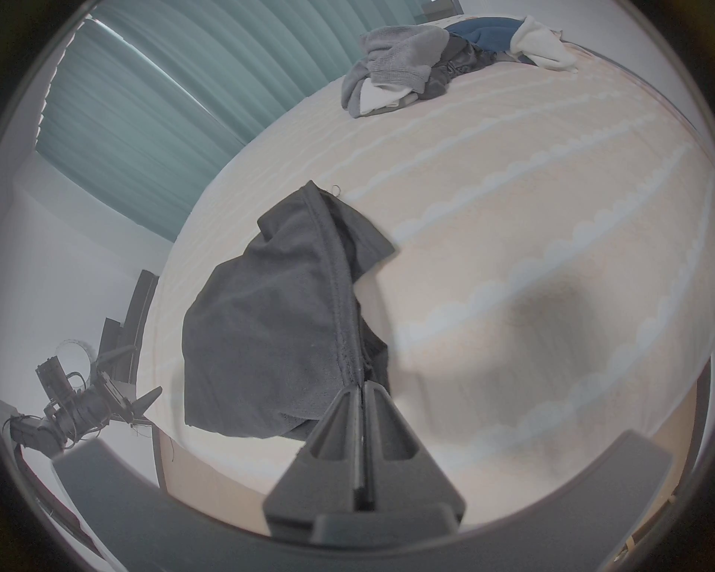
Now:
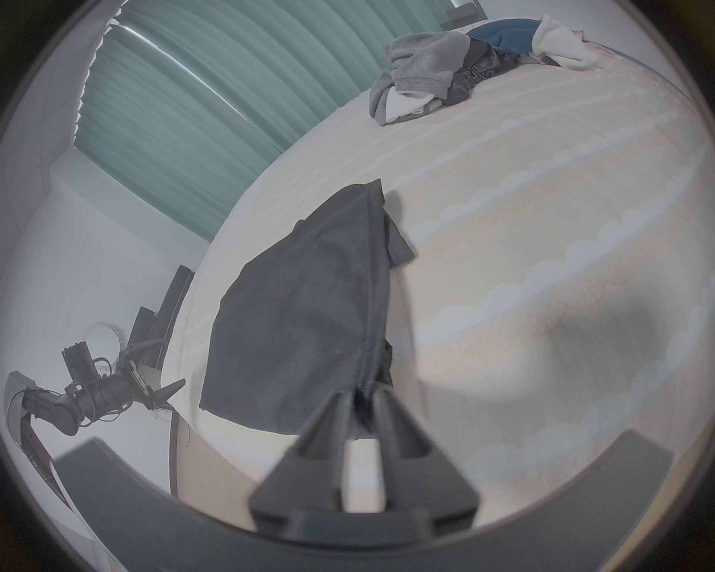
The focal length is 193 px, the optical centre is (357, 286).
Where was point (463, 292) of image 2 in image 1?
[450, 289]
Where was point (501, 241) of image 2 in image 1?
[483, 239]
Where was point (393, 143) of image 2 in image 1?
[368, 137]
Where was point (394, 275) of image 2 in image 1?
[374, 273]
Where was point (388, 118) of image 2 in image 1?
[362, 111]
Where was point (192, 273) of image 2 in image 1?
[156, 277]
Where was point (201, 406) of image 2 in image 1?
[186, 421]
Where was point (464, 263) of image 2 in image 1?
[449, 260]
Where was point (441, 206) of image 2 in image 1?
[423, 204]
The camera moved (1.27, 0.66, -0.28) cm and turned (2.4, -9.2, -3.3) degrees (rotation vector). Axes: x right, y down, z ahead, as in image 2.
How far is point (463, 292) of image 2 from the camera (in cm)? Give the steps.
In image 1: (450, 289)
Lens distortion: too large to triangulate
Depth by eye ≈ 10.5 cm
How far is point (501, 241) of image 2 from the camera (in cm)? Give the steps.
In image 1: (483, 239)
Lens distortion: too large to triangulate
Depth by eye ≈ 10.2 cm
